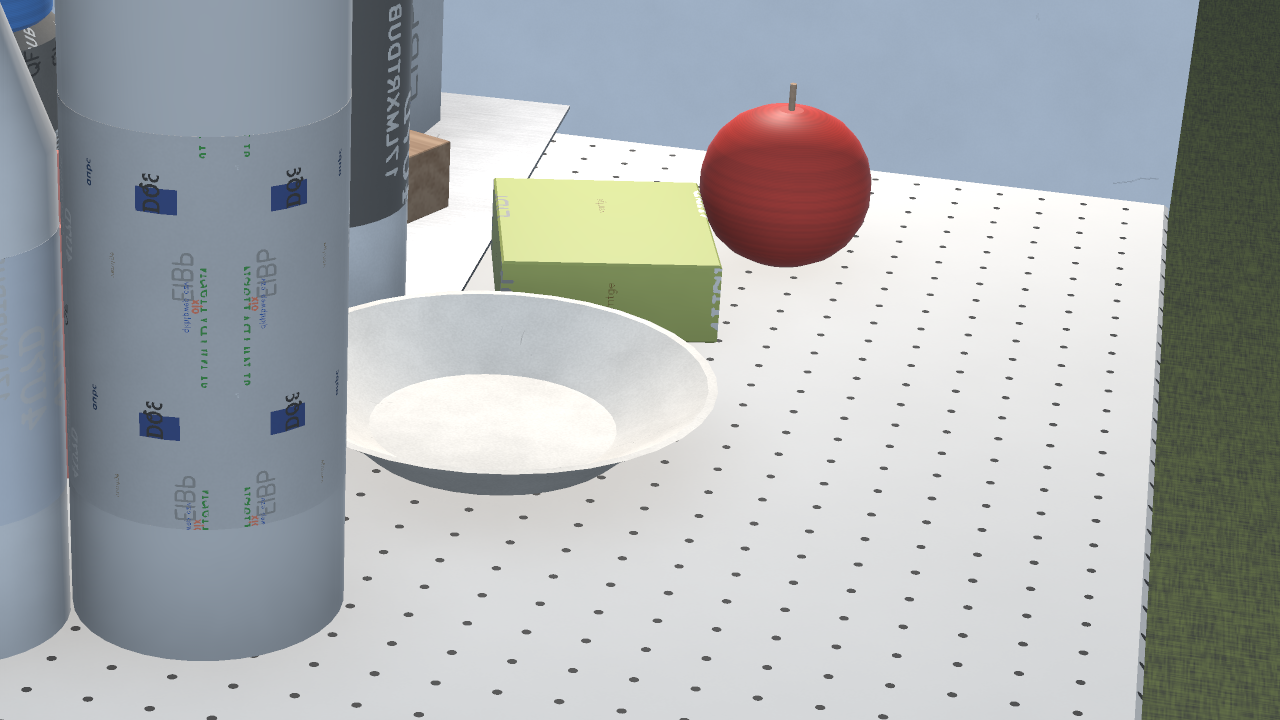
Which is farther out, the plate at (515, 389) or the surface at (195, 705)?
The plate at (515, 389).
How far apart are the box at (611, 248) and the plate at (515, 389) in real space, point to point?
81 millimetres.
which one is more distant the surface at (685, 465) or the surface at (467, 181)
The surface at (467, 181).
